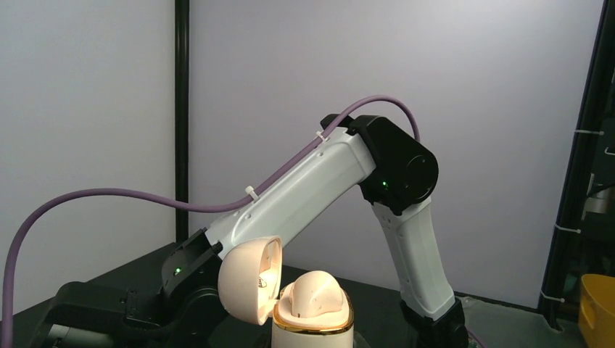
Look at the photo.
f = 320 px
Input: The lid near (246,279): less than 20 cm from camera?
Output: no
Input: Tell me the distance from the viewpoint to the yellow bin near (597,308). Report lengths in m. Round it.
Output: ~0.55 m
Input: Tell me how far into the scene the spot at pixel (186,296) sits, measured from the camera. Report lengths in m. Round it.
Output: ~0.26 m
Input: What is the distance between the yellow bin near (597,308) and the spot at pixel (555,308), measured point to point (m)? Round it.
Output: ~0.15 m
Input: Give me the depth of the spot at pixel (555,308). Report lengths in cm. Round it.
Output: ~69 cm
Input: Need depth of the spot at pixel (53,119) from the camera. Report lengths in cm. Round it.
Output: ~63 cm
